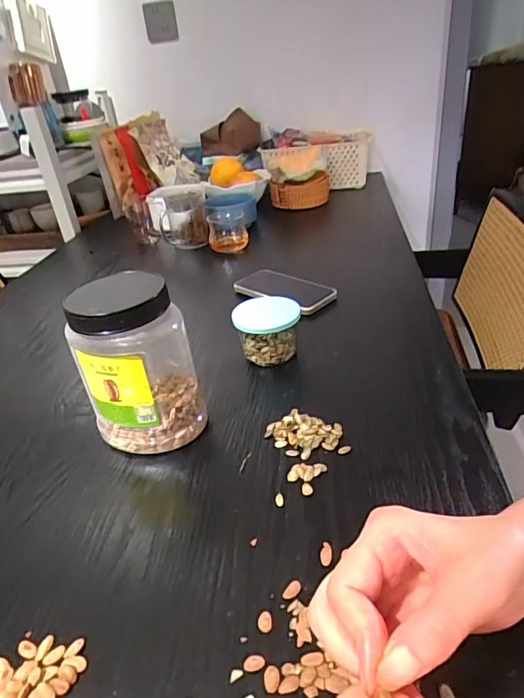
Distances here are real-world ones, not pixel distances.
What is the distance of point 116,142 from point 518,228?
0.94 meters

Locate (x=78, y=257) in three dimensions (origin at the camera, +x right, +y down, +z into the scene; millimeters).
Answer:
(-427, -214, 1077)

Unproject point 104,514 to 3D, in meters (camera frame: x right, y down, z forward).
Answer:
(-0.137, 0.145, 0.403)

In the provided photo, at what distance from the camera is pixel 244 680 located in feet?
0.92

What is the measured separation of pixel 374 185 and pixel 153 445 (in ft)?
3.56

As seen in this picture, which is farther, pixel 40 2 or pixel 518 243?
pixel 40 2

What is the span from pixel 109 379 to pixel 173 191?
82.0cm

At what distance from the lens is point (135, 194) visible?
123.6cm

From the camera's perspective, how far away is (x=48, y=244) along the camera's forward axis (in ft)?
4.22

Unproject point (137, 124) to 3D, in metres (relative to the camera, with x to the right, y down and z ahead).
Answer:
(-0.312, -0.560, 1.154)

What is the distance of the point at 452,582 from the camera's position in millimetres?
205

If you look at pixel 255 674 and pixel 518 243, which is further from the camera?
pixel 518 243

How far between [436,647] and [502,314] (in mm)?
723

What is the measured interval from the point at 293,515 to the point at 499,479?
0.18 m

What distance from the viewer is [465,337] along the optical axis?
1.18m

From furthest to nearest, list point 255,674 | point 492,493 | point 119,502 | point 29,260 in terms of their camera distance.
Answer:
point 29,260 → point 119,502 → point 492,493 → point 255,674

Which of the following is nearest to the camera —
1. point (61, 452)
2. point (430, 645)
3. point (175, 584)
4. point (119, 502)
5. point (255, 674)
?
point (430, 645)

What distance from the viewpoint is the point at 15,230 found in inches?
54.40

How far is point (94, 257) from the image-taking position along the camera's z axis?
104.1cm

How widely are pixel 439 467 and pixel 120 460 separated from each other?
300mm

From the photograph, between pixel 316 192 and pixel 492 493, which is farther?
pixel 316 192

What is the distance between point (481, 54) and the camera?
2.24 meters

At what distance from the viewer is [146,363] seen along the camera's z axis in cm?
41.2
